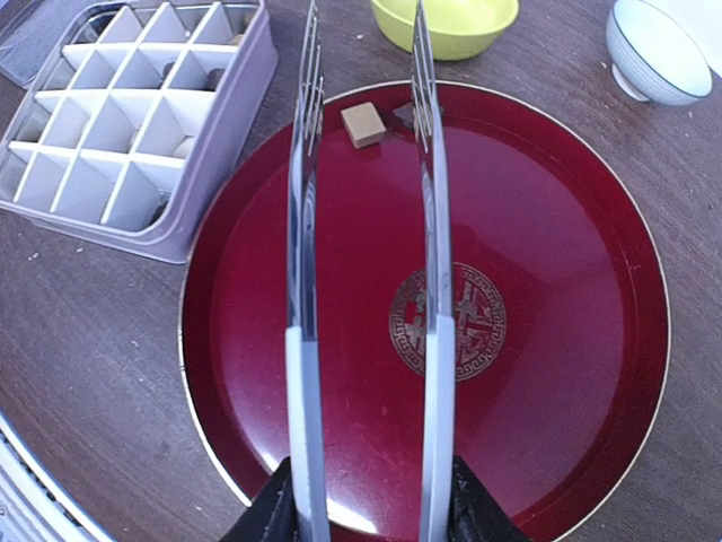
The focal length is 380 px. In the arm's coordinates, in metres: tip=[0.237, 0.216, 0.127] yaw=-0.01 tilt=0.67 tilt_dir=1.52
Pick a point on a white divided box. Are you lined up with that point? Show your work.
White divided box: pixel (214, 113)
Spot straight below the gripper: (367, 418)
Gap right in the image ≈ -0.083 m
Gap up in the image ≈ 0.162 m
Image right, in the arm's axes = (cos(yaw), sin(yaw)) = (cos(-0.01), sin(-0.01)) = (1.000, -0.010)
Image up, in the arm's axes = (-sin(yaw), cos(yaw)) = (0.010, 1.000)
Move = gap right × image right + gap up × image up = -0.083 × (1.000, -0.010) + 0.162 × (0.010, 1.000) = (-0.081, 0.163) m
Target = tip + move = (0.237, 0.216) + (-0.081, 0.163) = (0.156, 0.379) m
Distance to move = √((-0.081)² + 0.163²) = 0.182 m
Lined up (within 0.02 m)? 0.182 ≥ 0.02, so no
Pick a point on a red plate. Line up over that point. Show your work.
Red plate: pixel (543, 226)
Spot straight below the gripper: (367, 418)
Gap right in the image ≈ 0.117 m
Gap up in the image ≈ 0.113 m
Image right, in the arm's axes = (cos(yaw), sin(yaw)) = (cos(-0.01), sin(-0.01)) = (1.000, -0.010)
Image up, in the arm's axes = (-sin(yaw), cos(yaw)) = (0.010, 1.000)
Move = gap right × image right + gap up × image up = 0.117 × (1.000, -0.010) + 0.113 × (0.010, 1.000) = (0.118, 0.112) m
Target = tip + move = (0.237, 0.216) + (0.118, 0.112) = (0.355, 0.328) m
Distance to move = √(0.118² + 0.112²) = 0.163 m
Lined up before moving (within 0.02 m)? 0.163 ≥ 0.02, so no
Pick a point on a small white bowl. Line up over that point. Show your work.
Small white bowl: pixel (652, 51)
Spot straight below the gripper: (367, 418)
Gap right in the image ≈ 0.276 m
Gap up in the image ≈ 0.289 m
Image right, in the arm's axes = (cos(yaw), sin(yaw)) = (cos(-0.01), sin(-0.01)) = (1.000, -0.010)
Image up, in the arm's axes = (-sin(yaw), cos(yaw)) = (0.010, 1.000)
Move = gap right × image right + gap up × image up = 0.276 × (1.000, -0.010) + 0.289 × (0.010, 1.000) = (0.279, 0.286) m
Target = tip + move = (0.237, 0.216) + (0.279, 0.286) = (0.516, 0.502) m
Distance to move = √(0.279² + 0.286²) = 0.400 m
Lined up before moving (within 0.02 m)? 0.400 ≥ 0.02, so no
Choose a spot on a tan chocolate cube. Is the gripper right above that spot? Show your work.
Tan chocolate cube: pixel (363, 123)
Spot straight below the gripper: (367, 418)
Gap right in the image ≈ 0.000 m
Gap up in the image ≈ 0.172 m
Image right, in the arm's axes = (cos(yaw), sin(yaw)) = (cos(-0.01), sin(-0.01)) = (1.000, -0.010)
Image up, in the arm's axes = (-sin(yaw), cos(yaw)) = (0.010, 1.000)
Move = gap right × image right + gap up × image up = 0.000 × (1.000, -0.010) + 0.172 × (0.010, 1.000) = (0.002, 0.172) m
Target = tip + move = (0.237, 0.216) + (0.002, 0.172) = (0.239, 0.388) m
Distance to move = √(0.002² + 0.172²) = 0.172 m
Lined up (within 0.02 m)? 0.172 ≥ 0.02, so no
